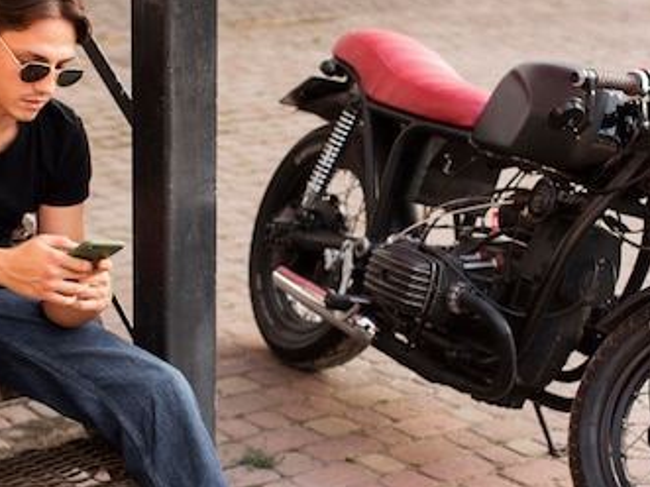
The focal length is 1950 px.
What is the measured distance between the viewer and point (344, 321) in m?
5.81

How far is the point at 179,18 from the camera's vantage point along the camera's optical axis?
4692 millimetres

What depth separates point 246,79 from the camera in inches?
422

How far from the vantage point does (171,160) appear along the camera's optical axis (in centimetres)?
477

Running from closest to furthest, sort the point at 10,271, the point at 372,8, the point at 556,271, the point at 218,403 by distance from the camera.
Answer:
the point at 10,271 < the point at 556,271 < the point at 218,403 < the point at 372,8

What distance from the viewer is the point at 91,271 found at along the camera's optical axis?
4405 mm

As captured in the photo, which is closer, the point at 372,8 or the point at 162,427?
the point at 162,427

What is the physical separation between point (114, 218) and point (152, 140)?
10.7 ft

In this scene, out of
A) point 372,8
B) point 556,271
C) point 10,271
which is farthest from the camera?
point 372,8

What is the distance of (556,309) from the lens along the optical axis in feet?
17.5

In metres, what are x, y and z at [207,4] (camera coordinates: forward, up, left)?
(4.74, 0.58, 0.29)

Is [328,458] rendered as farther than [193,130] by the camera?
Yes

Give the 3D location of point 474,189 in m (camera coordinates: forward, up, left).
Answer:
(5.73, 0.16, -0.44)

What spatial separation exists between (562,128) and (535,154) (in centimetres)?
13

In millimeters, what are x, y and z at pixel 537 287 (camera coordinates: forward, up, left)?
(5336, -121, -581)

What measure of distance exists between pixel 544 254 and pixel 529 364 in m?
0.31

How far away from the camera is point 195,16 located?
4723 millimetres

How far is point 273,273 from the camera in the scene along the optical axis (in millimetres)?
6261

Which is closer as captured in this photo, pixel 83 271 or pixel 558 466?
pixel 83 271

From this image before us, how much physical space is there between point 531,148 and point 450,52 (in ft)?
21.3

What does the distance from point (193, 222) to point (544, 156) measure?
996mm

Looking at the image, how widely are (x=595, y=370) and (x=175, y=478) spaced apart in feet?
3.81

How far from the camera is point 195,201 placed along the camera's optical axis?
4.84 metres
